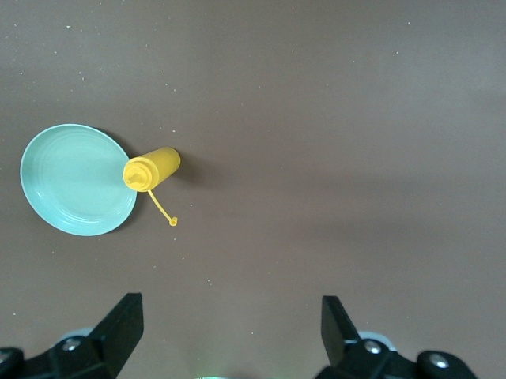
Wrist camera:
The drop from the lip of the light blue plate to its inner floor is 1.9 centimeters.
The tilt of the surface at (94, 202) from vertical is 87 degrees.
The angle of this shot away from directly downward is 15 degrees.
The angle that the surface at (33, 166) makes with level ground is 33 degrees.
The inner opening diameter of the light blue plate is 18.2 centimeters.
